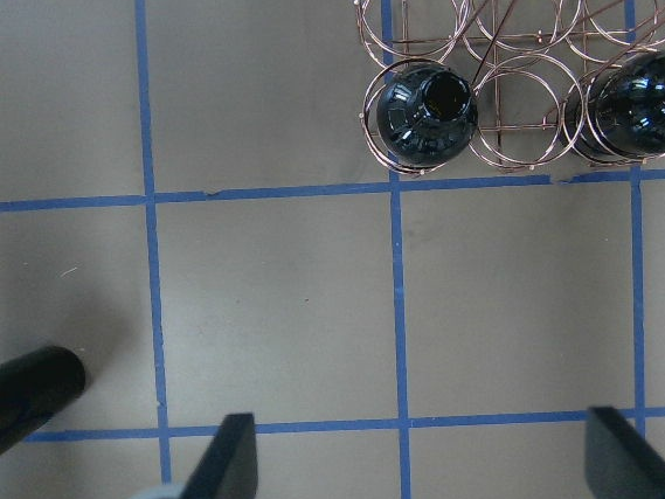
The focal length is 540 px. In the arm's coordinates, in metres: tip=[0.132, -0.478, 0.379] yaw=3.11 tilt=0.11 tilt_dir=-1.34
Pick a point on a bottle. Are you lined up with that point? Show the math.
Bottle: pixel (427, 106)
Going straight down, the gripper lands at: (401, 285)
Error right in the image ≈ 0.011 m
Error up in the image ≈ 0.119 m
Image right, in the arm's axes = (cos(yaw), sin(yaw)) = (cos(3.11), sin(3.11)) = (-1.000, 0.032)
Image up, in the arm's axes = (-sin(yaw), cos(yaw)) = (-0.032, -1.000)
Move = error right × image right + error up × image up = 0.011 × (-1.000, 0.032) + 0.119 × (-0.032, -1.000) = (-0.015, -0.119) m
Goal = tip + move = (0.132, -0.478) + (-0.015, -0.119) = (0.117, -0.597) m
Length of the move = √((-0.015)² + (-0.119)²) = 0.120 m
Lined up (within 0.02 m)? 0.120 ≥ 0.02, so no
